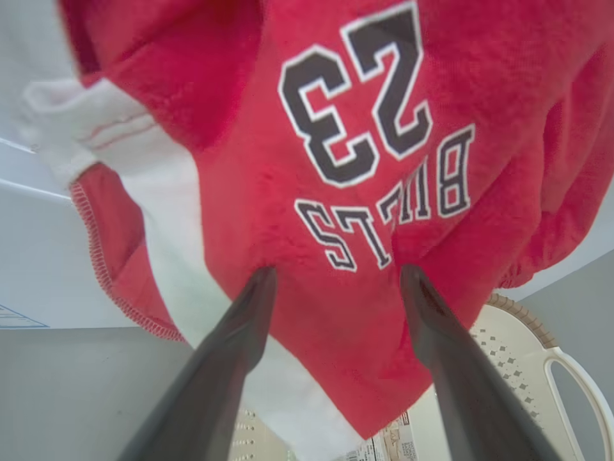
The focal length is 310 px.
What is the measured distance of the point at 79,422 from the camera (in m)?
0.35

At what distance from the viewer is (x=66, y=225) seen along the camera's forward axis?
0.19 meters

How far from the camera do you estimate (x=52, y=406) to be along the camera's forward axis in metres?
0.36

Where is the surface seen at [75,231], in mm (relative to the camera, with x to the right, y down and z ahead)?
(-134, 1, 191)

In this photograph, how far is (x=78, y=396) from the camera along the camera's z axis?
1.198ft

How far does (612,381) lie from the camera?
0.40 metres

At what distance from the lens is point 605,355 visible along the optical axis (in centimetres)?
40.9

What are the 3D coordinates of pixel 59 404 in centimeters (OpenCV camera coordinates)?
(-27.4, 19.3, 36.0)

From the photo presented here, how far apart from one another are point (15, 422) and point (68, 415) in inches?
2.20

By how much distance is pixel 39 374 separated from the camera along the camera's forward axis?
37.4 centimetres

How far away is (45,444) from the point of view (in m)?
0.34

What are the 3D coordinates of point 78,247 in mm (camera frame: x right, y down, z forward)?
(-141, 10, 202)

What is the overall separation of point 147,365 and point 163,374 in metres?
0.02

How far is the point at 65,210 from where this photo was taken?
0.18 metres
